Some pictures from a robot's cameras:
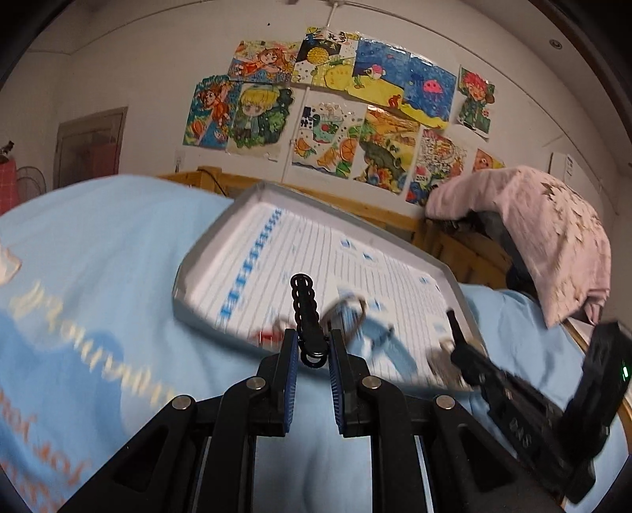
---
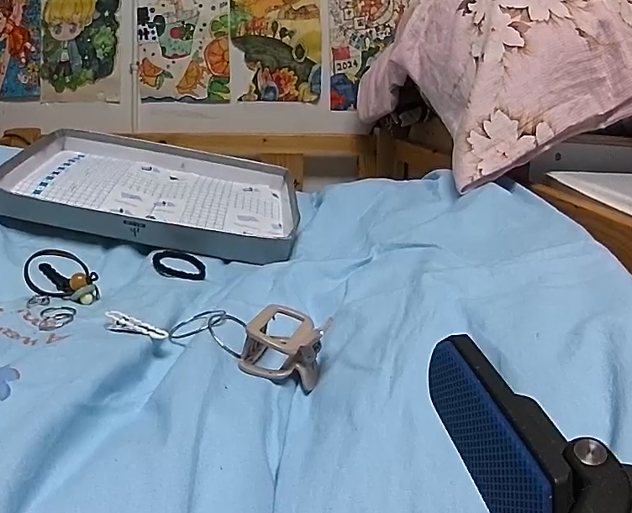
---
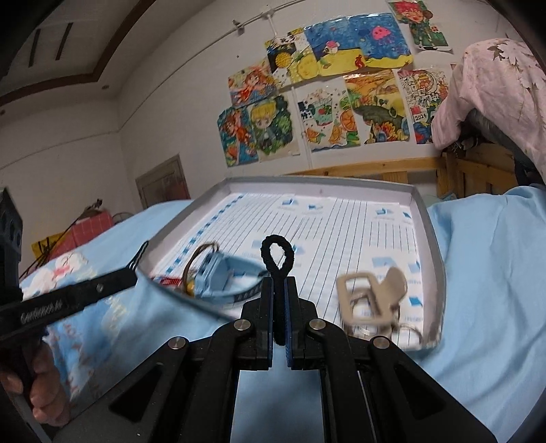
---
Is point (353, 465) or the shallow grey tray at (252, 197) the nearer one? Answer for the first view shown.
point (353, 465)

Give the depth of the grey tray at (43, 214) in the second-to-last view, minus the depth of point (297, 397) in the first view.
0.328 m

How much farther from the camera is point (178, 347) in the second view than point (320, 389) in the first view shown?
0.162 m

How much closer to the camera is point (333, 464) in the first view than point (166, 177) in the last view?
1.531 m

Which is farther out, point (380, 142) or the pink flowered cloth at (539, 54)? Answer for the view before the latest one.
point (380, 142)

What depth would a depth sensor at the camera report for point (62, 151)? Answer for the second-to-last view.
about 0.681 m

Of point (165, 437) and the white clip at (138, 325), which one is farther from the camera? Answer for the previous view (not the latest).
the white clip at (138, 325)

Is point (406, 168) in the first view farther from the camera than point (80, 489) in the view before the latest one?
yes

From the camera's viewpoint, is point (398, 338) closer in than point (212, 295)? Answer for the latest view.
yes

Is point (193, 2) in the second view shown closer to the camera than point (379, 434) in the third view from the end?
no

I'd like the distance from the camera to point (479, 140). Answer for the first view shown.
about 0.869 m

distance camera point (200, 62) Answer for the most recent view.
about 1.070 m

